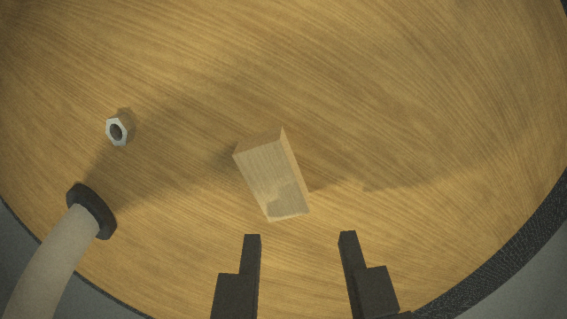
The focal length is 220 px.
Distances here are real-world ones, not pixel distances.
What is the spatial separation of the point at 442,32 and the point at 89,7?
0.288m

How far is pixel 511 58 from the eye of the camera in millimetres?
108

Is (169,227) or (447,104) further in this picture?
(169,227)

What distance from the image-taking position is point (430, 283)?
0.278m

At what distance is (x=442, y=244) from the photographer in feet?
0.734

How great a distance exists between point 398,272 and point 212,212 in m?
0.259

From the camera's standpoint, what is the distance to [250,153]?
142 mm

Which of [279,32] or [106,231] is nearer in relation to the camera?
[279,32]

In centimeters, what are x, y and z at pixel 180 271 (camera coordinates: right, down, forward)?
(-15.3, 16.7, 27.5)

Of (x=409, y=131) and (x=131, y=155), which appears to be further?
(x=131, y=155)

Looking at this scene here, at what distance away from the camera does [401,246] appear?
8.78 inches

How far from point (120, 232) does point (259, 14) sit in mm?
319

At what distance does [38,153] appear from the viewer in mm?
187

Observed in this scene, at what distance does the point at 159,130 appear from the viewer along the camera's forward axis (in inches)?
6.44

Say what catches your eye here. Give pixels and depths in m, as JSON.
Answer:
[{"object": "nut", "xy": [115, 130], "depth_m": 0.158}, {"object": "block", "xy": [273, 175], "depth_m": 0.149}]

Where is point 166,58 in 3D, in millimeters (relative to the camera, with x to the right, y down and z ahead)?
(-86, -74, 134)

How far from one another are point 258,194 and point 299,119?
0.202ft

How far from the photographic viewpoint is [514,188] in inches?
6.96
